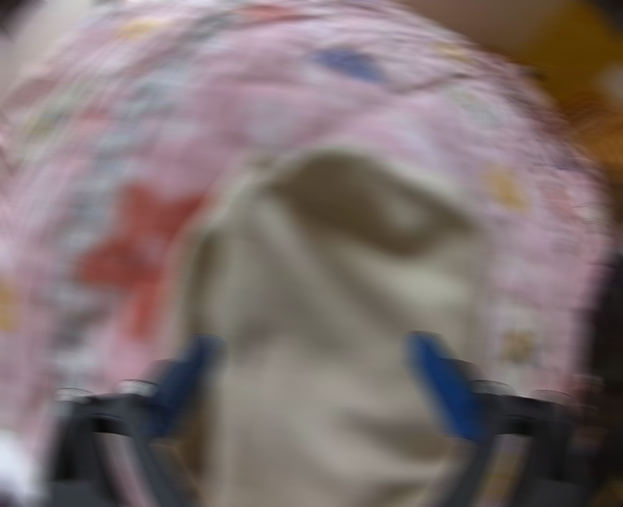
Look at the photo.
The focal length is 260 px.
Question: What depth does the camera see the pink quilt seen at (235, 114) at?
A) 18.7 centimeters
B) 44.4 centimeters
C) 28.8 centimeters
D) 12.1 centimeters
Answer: C

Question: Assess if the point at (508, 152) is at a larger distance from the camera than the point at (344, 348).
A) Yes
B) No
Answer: A

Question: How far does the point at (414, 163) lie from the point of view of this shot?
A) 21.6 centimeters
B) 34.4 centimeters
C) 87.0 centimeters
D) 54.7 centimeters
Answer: B

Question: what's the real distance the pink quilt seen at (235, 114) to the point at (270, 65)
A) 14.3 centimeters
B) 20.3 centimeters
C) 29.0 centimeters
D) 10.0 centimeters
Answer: A

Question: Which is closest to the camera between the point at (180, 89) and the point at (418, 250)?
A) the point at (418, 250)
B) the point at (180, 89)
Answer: A

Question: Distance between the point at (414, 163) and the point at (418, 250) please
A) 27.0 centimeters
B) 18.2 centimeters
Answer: B

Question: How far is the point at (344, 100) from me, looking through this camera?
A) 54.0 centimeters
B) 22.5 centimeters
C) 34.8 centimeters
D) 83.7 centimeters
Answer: C

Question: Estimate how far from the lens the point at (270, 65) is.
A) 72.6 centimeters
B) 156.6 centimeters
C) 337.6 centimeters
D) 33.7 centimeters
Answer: D

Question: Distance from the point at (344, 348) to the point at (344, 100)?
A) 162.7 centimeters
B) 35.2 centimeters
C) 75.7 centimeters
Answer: B

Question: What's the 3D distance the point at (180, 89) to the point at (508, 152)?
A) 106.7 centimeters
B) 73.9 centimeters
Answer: B

